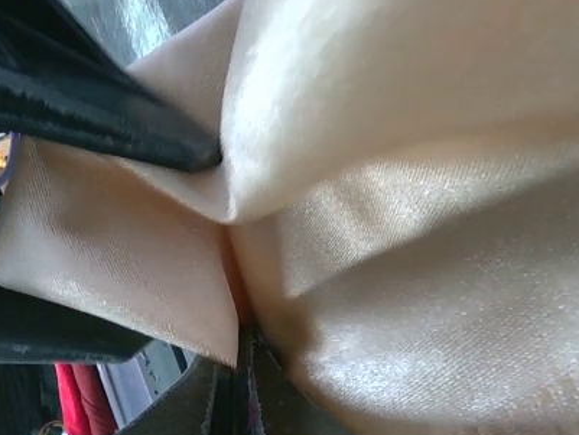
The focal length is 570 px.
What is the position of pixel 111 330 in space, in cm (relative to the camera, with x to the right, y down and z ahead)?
(-4.1, 2.6, 12.5)

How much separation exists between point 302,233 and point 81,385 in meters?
0.617

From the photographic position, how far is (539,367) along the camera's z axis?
7.6 cm

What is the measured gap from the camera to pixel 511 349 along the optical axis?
0.079 metres

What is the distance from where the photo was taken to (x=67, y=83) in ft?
0.323

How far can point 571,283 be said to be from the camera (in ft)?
0.231

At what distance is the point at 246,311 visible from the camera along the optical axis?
5.13 inches

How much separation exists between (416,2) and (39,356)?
9.9 centimetres

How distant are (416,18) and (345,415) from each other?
7.4cm

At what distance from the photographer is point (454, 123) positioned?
0.077 m

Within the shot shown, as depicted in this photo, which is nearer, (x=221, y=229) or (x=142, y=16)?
(x=221, y=229)

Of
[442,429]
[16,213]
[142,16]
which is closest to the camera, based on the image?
[442,429]

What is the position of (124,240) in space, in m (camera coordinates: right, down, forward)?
(-0.034, 0.005, 0.115)

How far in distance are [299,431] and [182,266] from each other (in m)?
0.051

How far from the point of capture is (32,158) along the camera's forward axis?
0.112 metres

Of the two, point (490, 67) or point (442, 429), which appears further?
point (442, 429)

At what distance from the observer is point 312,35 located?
0.271 ft

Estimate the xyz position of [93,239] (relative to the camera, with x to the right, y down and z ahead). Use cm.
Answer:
(-4.0, 0.4, 11.2)

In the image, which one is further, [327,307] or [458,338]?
[327,307]

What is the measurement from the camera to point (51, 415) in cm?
100.4

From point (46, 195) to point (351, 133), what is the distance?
0.211 feet

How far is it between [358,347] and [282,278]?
0.023 meters

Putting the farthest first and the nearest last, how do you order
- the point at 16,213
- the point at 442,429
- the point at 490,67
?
the point at 16,213
the point at 442,429
the point at 490,67
